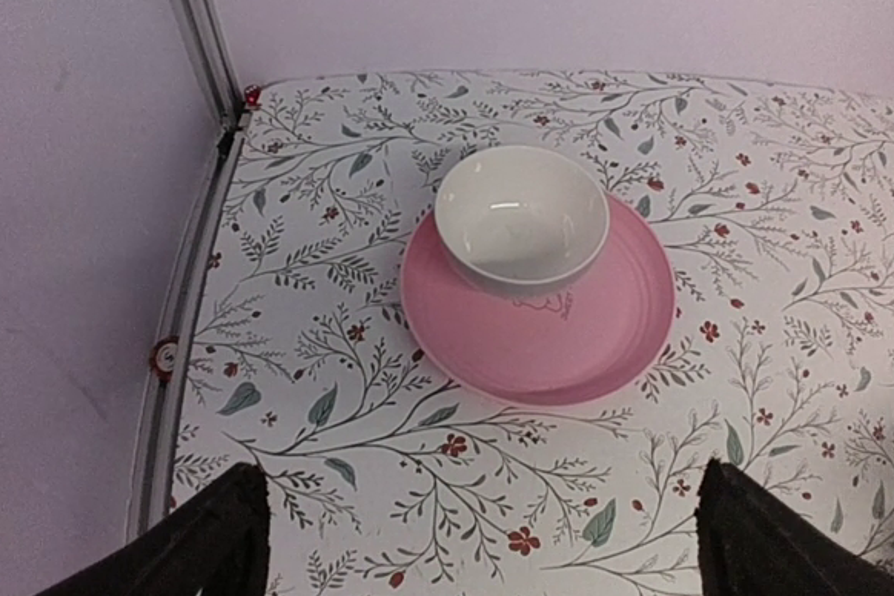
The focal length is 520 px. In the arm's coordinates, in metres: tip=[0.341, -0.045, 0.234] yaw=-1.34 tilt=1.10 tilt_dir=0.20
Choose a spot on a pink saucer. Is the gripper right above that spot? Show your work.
Pink saucer: pixel (567, 347)
Where the gripper would land: (465, 553)
Offset right in the picture ≈ 0.070 m
Offset up in the picture ≈ 0.139 m
Picture right, in the arm's axes = (cos(yaw), sin(yaw)) = (cos(-1.34), sin(-1.34)) = (0.229, -0.973)
Picture up, in the arm's axes = (-sin(yaw), cos(yaw)) = (0.973, 0.229)
Move = offset right × picture right + offset up × picture up = 0.070 × (0.229, -0.973) + 0.139 × (0.973, 0.229) = (0.151, -0.036) m
New position = tip + move = (0.341, -0.045) + (0.151, -0.036) = (0.492, -0.081) m
Distance to move = √(0.151² + (-0.036)²) = 0.155 m
Lined up (within 0.02 m)? 0.155 ≥ 0.02, so no
